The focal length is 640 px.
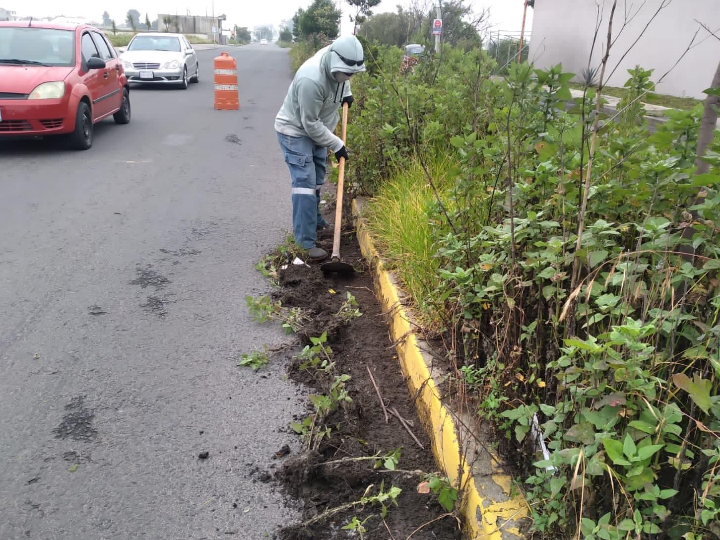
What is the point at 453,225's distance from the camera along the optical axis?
3653mm

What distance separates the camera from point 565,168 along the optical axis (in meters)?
3.06

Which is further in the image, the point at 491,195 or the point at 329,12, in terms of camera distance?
the point at 329,12

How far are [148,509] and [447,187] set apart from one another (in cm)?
351

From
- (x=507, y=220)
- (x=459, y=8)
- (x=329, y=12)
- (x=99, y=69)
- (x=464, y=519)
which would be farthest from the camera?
(x=329, y=12)

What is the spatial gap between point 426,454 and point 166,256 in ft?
11.4

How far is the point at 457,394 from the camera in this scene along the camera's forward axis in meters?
2.98

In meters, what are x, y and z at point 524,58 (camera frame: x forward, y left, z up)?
(7.05, -1.81, 2.32)

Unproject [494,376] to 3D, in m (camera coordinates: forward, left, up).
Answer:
(2.80, -0.59, -0.47)

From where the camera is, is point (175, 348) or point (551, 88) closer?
point (551, 88)

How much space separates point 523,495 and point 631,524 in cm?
65

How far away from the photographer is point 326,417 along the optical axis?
3.34 m

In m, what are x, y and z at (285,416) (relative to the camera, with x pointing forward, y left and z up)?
(3.46, 0.40, -0.79)

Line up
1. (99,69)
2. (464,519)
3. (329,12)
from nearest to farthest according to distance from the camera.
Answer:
(464,519) → (99,69) → (329,12)

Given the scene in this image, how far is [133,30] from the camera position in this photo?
56.1 m

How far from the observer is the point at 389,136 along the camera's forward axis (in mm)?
6277

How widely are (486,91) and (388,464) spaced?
3934 millimetres

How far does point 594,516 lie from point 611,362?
528 millimetres

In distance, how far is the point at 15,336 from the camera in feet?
13.7

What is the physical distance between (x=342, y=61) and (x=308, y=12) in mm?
40301

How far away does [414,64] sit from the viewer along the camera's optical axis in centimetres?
1018

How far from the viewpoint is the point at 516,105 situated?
4199mm

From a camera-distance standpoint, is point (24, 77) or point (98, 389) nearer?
point (98, 389)
